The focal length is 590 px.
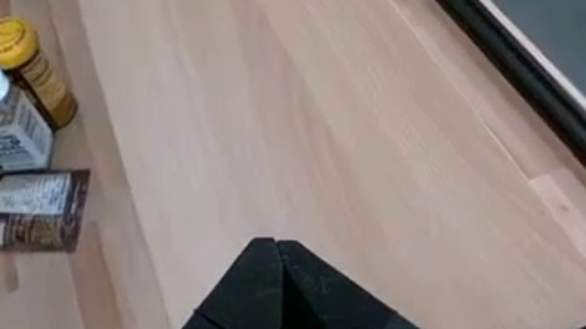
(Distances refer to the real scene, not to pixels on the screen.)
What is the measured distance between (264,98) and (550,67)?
0.289 metres

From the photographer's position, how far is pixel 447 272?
28.8 cm

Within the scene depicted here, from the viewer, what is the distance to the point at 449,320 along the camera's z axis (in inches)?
10.83

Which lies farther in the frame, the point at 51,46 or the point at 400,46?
the point at 51,46

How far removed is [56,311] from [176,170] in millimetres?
197

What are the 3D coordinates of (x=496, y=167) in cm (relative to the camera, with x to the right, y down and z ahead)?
(10.3, 0.1, 31.4)

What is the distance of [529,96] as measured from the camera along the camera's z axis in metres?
0.513

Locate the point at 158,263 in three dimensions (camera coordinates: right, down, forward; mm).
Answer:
(-71, 52, 302)

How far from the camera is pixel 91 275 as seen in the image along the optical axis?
0.456m

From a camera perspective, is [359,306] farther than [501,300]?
No

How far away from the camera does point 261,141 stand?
0.337 meters

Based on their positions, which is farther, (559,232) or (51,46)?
(51,46)

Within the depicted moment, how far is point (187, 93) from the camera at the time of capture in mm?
360

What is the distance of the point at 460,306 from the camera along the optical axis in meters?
0.278

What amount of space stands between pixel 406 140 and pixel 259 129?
82 mm

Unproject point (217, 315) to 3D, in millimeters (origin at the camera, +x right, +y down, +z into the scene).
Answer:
(-10, 19, 73)

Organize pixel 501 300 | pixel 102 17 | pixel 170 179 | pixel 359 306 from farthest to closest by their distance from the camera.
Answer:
pixel 102 17 > pixel 170 179 > pixel 501 300 > pixel 359 306

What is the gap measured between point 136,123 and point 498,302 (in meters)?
0.221

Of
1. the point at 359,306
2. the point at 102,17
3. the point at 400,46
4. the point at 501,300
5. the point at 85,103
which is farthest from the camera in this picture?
the point at 85,103

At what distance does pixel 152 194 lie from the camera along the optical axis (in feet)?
1.063

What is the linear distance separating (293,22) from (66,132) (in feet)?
0.889

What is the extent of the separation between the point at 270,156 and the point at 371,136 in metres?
0.057

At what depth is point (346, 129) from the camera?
1.104 feet
